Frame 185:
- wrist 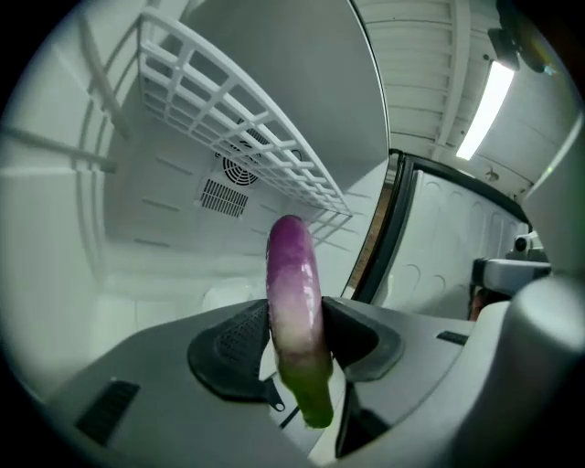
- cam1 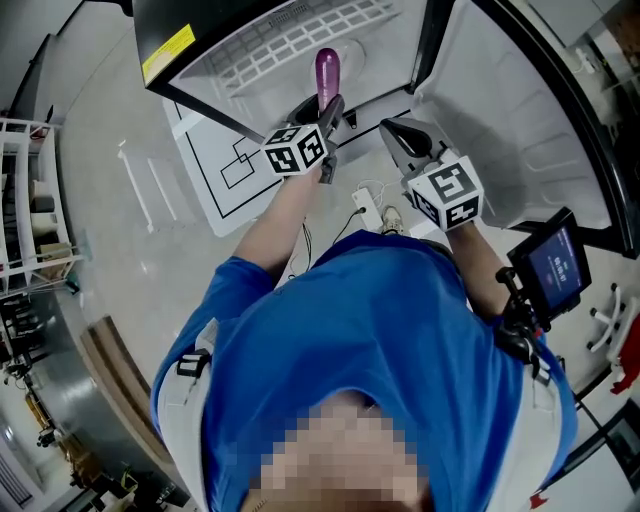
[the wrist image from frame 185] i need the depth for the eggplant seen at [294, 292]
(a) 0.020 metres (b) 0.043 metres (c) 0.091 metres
(c)
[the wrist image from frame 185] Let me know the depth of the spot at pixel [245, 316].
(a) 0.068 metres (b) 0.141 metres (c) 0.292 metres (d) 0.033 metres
(a)
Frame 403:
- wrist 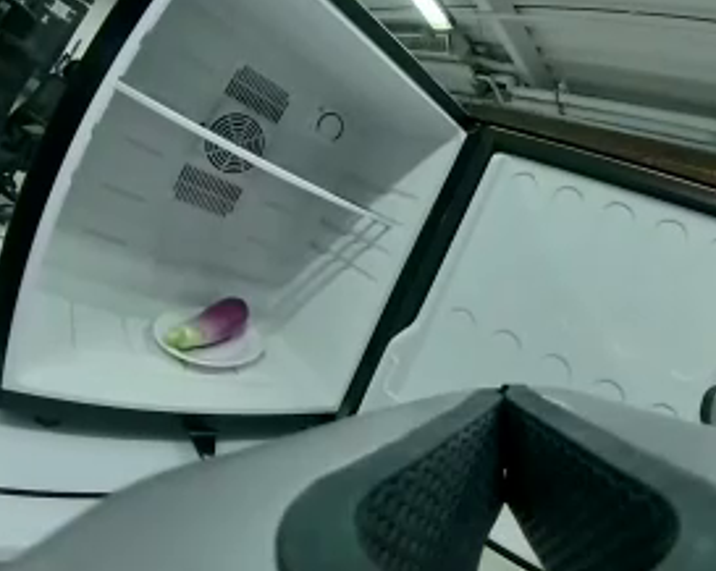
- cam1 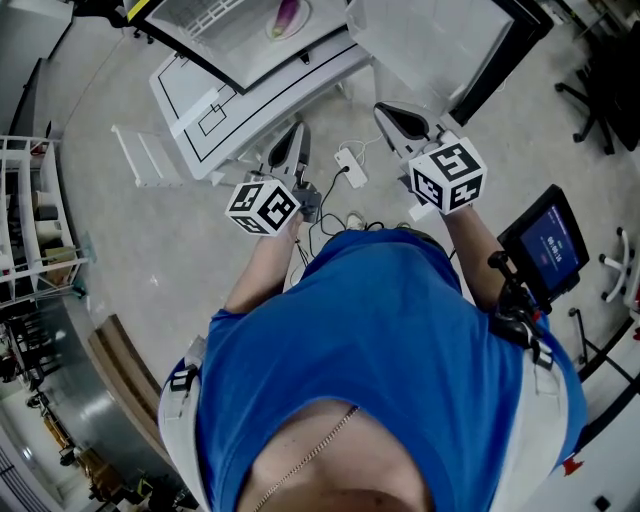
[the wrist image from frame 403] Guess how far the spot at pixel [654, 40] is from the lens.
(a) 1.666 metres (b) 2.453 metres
(a)
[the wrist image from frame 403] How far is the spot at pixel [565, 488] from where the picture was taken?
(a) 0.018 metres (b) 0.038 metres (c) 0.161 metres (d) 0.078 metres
(d)
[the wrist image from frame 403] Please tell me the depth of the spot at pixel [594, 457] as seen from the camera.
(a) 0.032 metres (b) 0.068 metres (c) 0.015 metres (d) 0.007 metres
(b)
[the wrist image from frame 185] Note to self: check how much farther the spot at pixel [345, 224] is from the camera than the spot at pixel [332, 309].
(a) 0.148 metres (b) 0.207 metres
(b)
